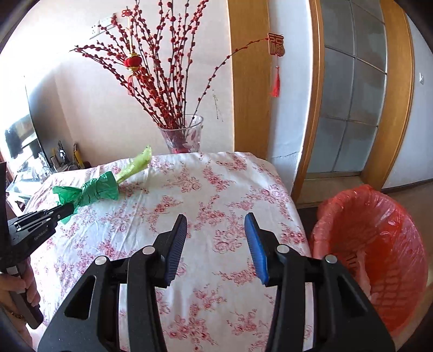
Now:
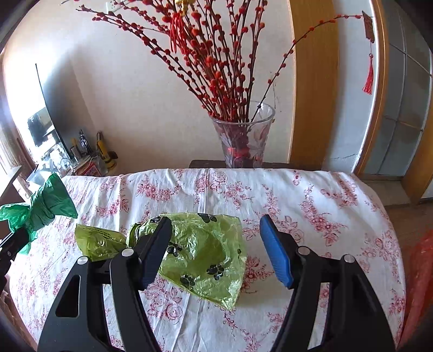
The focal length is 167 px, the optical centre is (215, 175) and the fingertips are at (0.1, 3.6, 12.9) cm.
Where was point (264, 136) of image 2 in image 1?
[196, 138]
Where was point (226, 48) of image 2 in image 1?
[165, 81]
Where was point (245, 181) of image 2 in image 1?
[170, 160]
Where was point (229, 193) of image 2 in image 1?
[161, 167]
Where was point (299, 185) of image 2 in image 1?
[202, 160]
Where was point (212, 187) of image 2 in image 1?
[151, 165]
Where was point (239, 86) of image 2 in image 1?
[176, 105]
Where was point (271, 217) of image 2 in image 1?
[183, 178]
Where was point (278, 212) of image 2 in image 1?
[188, 175]
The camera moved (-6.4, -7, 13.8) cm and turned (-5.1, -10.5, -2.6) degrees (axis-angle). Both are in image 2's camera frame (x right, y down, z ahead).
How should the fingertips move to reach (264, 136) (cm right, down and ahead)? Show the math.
Match in image 1: (196, 138)
Lens distortion: too large to triangulate
Depth by eye ≈ 32.2 cm
Right of the camera ≈ 9.8 cm
Down from the camera ≈ -7.9 cm
From the fingertips = (right, down, depth) - fingertips = (9.8, -7.9, 32.2) - (0.1, 3.6, 12.9) = (9.7, -11.5, 19.3) cm
Between the fingers? no
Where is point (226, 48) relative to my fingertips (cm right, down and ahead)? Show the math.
Match in image 1: (165, 81)
Lens distortion: too large to triangulate
Depth by eye ≈ 19.4 cm
Right of the camera ≈ 1.6 cm
Down from the camera ≈ -18.7 cm
From the fingertips = (right, down, depth) - fingertips = (1.6, -18.7, 19.4) - (0.1, 3.6, 12.9) = (1.5, -22.3, 6.5) cm
Between the fingers? no
